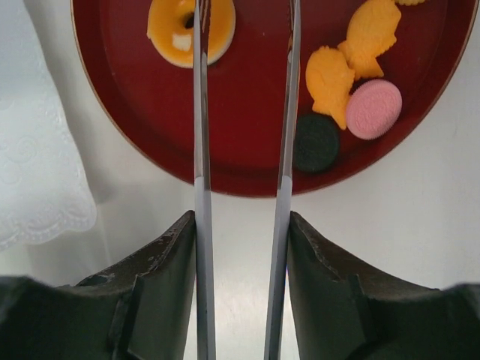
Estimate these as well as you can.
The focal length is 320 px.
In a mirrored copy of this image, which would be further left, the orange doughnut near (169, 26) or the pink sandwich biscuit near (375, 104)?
the pink sandwich biscuit
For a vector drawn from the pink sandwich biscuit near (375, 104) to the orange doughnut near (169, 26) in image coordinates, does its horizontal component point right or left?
left
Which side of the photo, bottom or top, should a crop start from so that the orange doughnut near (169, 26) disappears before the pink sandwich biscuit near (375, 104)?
top
